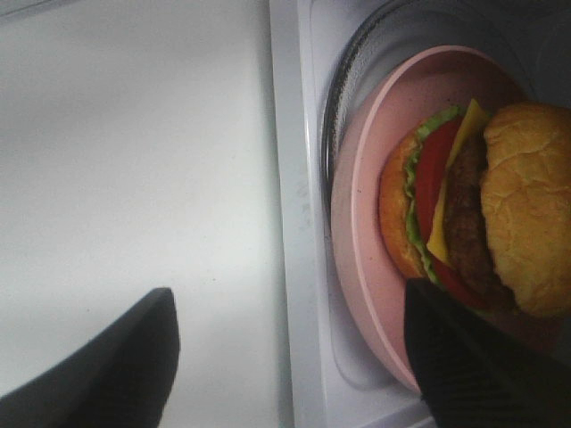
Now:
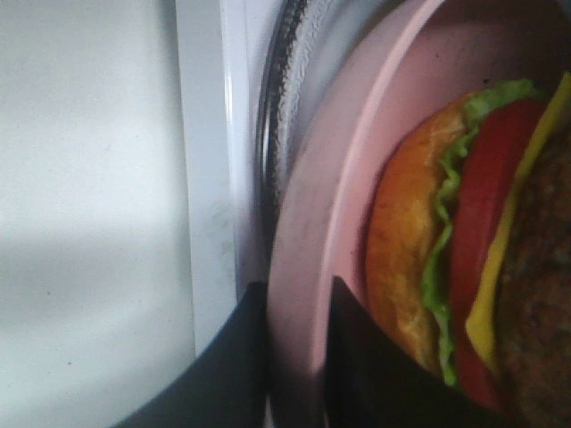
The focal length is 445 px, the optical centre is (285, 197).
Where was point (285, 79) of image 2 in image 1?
[334, 123]
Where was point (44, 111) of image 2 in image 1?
[207, 143]
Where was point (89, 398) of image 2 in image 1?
[224, 304]
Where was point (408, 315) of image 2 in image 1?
[404, 249]
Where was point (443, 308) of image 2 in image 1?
[420, 241]
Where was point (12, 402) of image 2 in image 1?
[188, 298]
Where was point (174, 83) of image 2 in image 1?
[269, 127]
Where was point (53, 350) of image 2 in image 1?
[207, 273]
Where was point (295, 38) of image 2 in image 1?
[340, 102]
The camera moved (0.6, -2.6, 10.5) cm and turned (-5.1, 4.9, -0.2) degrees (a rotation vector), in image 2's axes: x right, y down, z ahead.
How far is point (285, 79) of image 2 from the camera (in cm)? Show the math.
Same point in image 1: (334, 123)
Lens distortion: small
Without the rotation = (334, 123) rotated by (5.1, -4.9, 0.2) degrees = (297, 82)
Shift in x = 297 - 285 = 12 px
Pixels from centre = 297 - 285 = 12 px
Depth = (focal length * move right - pixels from centre * move ahead) / shift = (445 * 0.6 - 12 * 10.5) / 12 = (267 - 126) / 12 = 141 / 12 = 11.8 cm
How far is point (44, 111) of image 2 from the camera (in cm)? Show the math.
Same point in image 1: (207, 143)
Lens distortion: small
Without the rotation = (207, 143) rotated by (5.1, -4.9, 0.2) degrees = (166, 100)
Shift in x = 166 - 44 = 122 px
Pixels from centre = 166 - 285 = -119 px
Depth = (focal length * move right - pixels from centre * move ahead) / shift = (445 * 0.6 - (-119) * 10.5) / 122 = (267 - (-1249.5)) / 122 = 1516.5 / 122 = 12.4 cm
